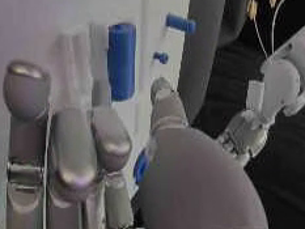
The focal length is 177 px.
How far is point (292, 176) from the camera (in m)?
0.935
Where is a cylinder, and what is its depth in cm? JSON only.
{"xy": [122, 59], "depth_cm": 15.5}
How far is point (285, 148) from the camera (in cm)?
110.0
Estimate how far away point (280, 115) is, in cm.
134.5
